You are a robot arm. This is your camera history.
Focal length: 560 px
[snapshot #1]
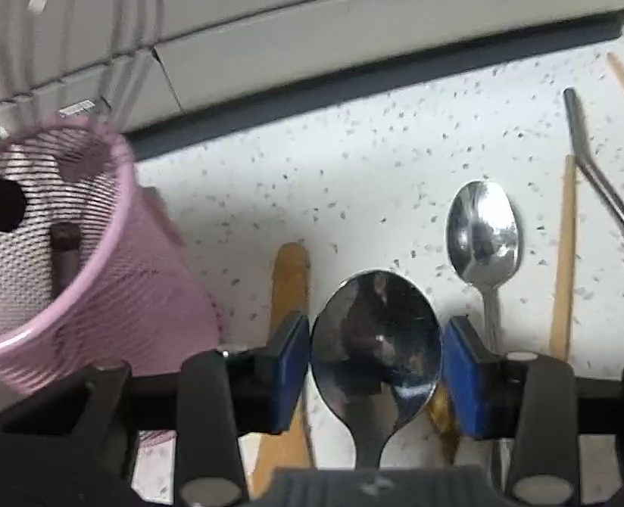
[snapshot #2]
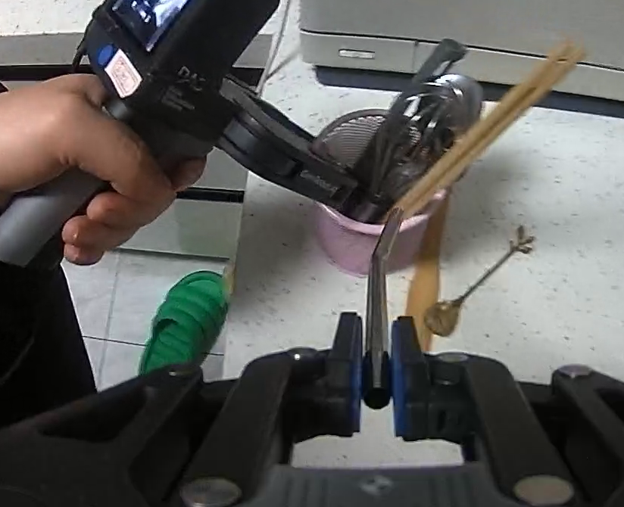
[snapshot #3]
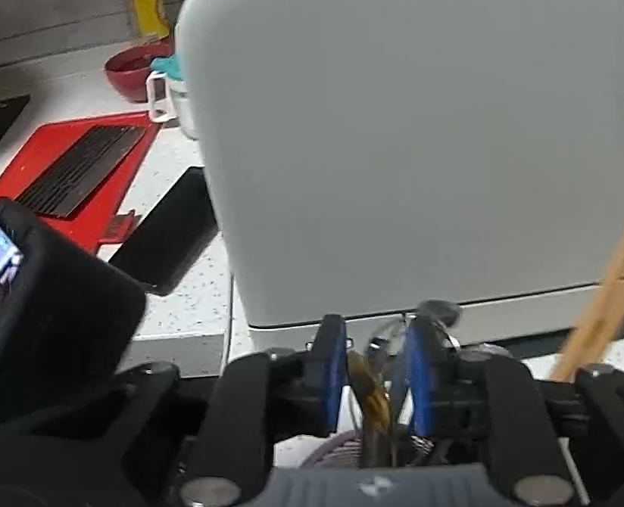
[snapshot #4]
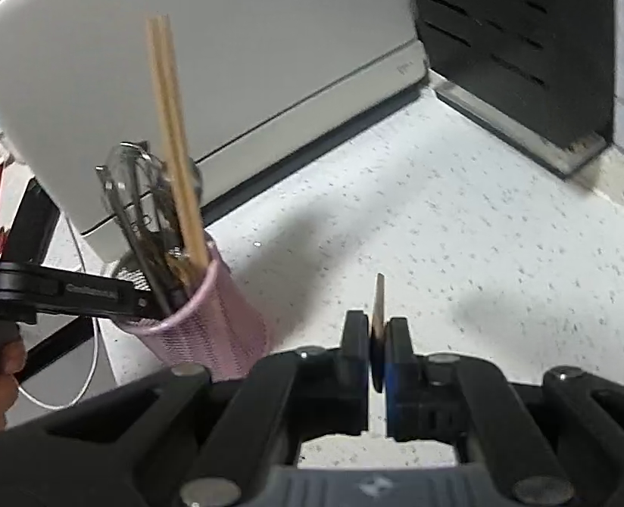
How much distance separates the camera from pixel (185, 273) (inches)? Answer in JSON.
{"value_in": 13.9}

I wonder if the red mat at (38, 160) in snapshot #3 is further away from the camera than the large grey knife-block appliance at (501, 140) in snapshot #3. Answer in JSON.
{"value": true}

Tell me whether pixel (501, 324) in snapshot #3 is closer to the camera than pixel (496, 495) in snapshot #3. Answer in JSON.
{"value": false}

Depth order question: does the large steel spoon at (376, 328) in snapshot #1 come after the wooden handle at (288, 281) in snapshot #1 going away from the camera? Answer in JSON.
{"value": false}

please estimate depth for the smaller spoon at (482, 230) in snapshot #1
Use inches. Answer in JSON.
{"value_in": 8.9}

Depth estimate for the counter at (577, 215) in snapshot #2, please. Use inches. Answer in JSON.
{"value_in": 17.3}

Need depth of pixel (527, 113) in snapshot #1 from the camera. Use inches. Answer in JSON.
{"value_in": 10.6}

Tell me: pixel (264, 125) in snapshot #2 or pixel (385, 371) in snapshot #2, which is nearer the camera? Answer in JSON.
{"value": "pixel (385, 371) in snapshot #2"}

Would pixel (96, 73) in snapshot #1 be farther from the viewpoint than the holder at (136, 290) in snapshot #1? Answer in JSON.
{"value": true}

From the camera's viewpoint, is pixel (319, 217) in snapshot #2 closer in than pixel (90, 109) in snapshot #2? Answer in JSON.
{"value": false}

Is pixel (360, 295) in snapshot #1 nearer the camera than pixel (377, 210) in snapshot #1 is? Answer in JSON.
{"value": true}

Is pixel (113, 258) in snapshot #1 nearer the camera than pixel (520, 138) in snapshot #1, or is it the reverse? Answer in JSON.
{"value": "pixel (113, 258) in snapshot #1"}

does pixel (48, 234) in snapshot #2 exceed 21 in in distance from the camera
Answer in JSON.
{"value": false}

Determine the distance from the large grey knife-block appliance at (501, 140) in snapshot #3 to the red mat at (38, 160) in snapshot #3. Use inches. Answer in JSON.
{"value_in": 23.9}

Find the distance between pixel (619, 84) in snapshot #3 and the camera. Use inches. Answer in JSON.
{"value_in": 9.4}

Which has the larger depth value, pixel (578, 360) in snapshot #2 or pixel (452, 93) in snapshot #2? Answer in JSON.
{"value": "pixel (578, 360) in snapshot #2"}

